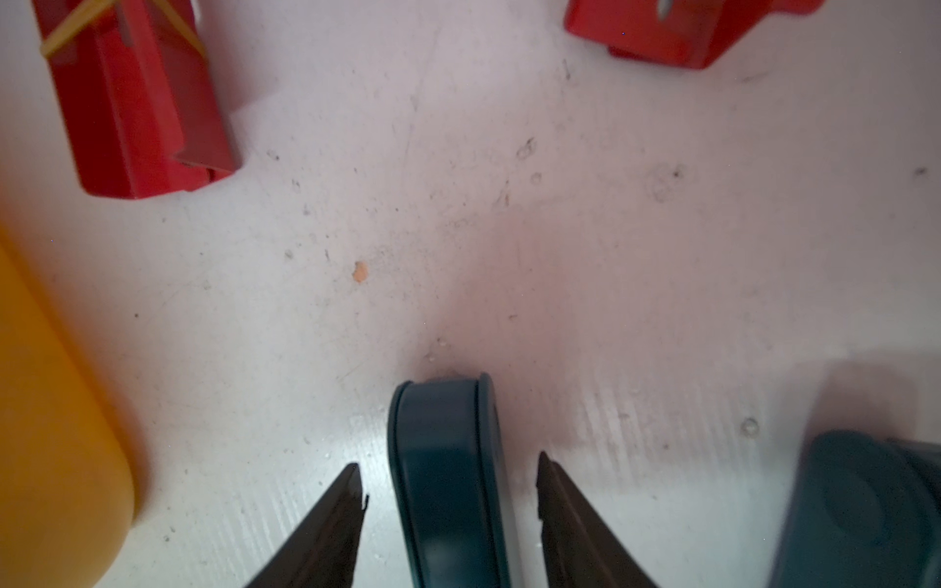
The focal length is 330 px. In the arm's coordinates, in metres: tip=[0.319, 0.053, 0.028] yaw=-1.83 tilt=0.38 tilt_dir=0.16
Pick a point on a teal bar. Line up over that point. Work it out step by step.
Teal bar: pixel (444, 432)
Where the gripper would land: (461, 481)
Error right in the image: about -0.002 m
Error up in the image: about 0.020 m
Image right, in the arm's axes = (cos(yaw), sin(yaw)) = (cos(-1.83), sin(-1.83)) = (-0.256, -0.967)
Image up, in the arm's axes = (-sin(yaw), cos(yaw)) = (0.967, -0.256)
Move = error right * image right + error up * image up = -0.002 * (-0.256, -0.967) + 0.020 * (0.967, -0.256) = (0.020, -0.003) m
New position = tip + move = (0.319, 0.053) + (0.020, -0.003) = (0.339, 0.050) m
Length of the move = sqrt(0.020^2 + (-0.003)^2) = 0.02022 m
Lined up before the move (within 0.02 m)? 0.02022 >= 0.02, so no
